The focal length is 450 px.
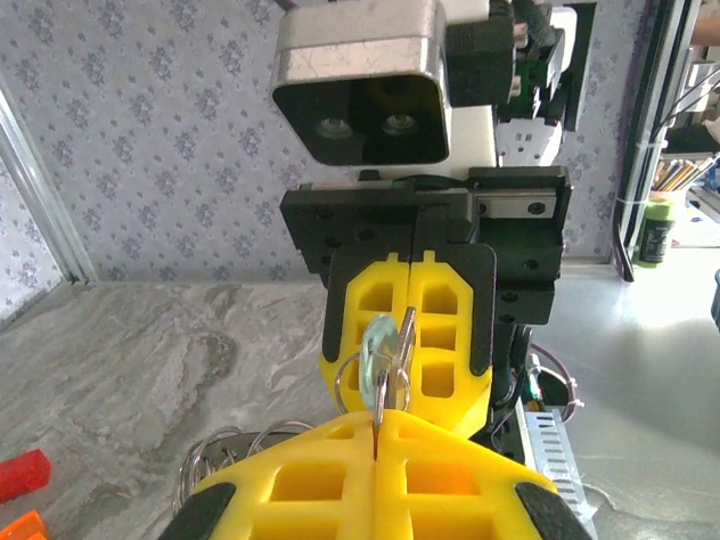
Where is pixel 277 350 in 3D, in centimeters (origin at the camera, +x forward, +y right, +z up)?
(63.5, -11.7, -11.4)

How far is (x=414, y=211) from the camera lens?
152 mm

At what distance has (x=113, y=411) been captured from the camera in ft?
1.85

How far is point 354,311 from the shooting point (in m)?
0.14

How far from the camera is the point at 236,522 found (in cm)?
5.6

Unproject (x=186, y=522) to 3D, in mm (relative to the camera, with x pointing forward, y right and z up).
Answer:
(56, -22, -32)

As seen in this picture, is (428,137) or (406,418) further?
(428,137)

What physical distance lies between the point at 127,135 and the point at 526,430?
0.76 meters

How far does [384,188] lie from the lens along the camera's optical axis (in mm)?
158

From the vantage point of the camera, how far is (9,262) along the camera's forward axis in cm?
78.7

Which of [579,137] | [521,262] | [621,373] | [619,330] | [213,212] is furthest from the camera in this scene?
[213,212]

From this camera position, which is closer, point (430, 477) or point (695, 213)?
point (430, 477)

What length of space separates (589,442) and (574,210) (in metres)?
0.40

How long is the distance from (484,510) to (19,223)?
0.99 meters

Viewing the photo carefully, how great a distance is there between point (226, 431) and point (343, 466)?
0.48 m

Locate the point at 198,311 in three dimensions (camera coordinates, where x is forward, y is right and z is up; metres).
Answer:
(0.733, -0.263, -0.068)

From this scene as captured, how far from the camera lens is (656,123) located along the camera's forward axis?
1.998ft

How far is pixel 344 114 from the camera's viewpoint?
0.366 ft

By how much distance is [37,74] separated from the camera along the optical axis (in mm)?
726

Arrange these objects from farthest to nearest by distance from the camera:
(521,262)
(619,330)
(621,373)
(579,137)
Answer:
(579,137)
(619,330)
(621,373)
(521,262)

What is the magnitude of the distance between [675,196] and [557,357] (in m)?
0.35

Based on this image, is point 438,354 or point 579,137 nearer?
point 438,354

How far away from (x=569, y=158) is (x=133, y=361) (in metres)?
0.72
